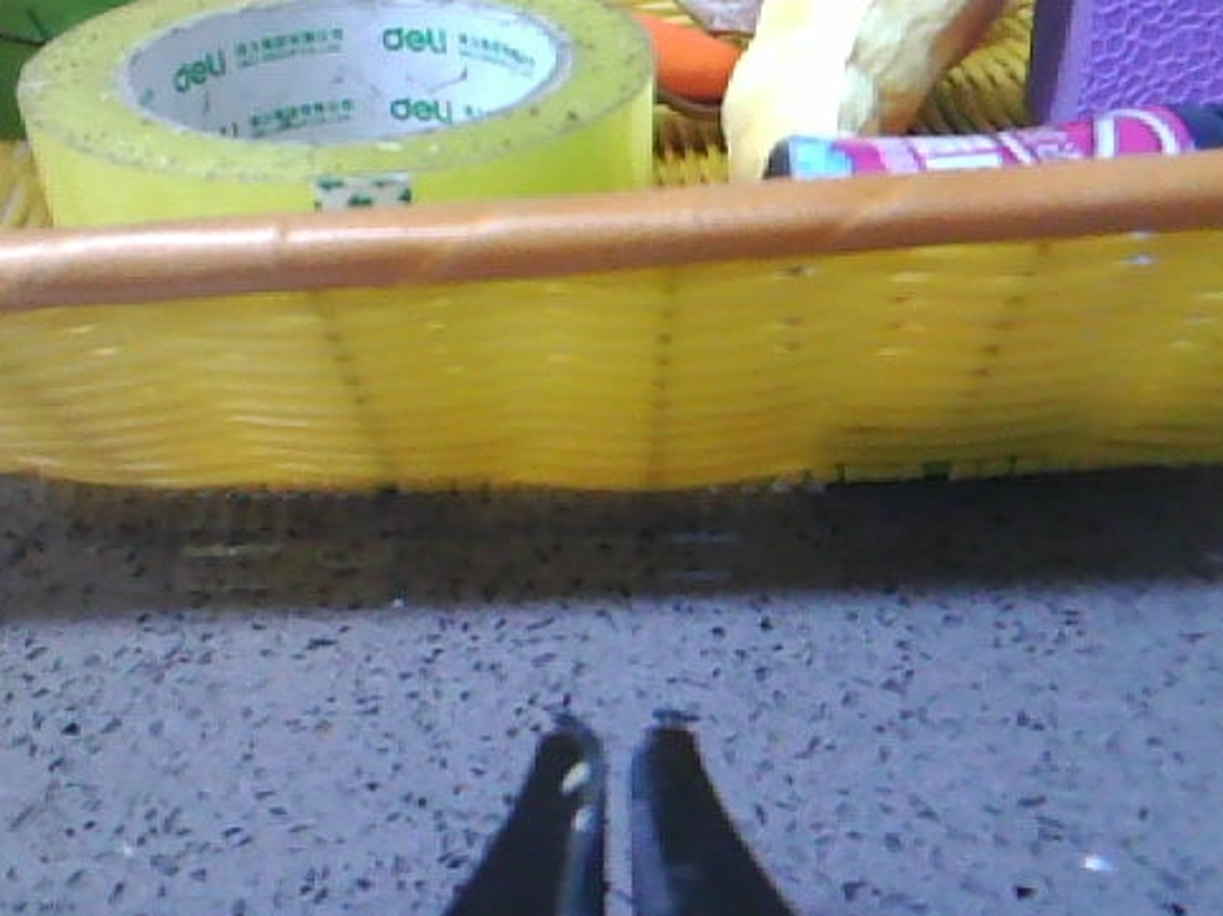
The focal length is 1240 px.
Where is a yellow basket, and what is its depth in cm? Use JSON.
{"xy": [1145, 310], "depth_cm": 16.0}
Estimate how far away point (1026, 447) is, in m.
0.195
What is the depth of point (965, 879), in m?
0.153
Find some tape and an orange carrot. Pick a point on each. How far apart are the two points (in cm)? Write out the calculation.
Tape: at (328, 87), depth ≈ 26.6 cm
Orange carrot: at (696, 62), depth ≈ 30.8 cm
Offset across the image ≈ 8.4 cm
Depth offset = 30.8 - 26.6 = 4.2 cm
Total distance = √(offset across the image² + depth offset²) = √(8.4² + 4.2²) = 9.4 cm
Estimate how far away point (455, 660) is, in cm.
18.4
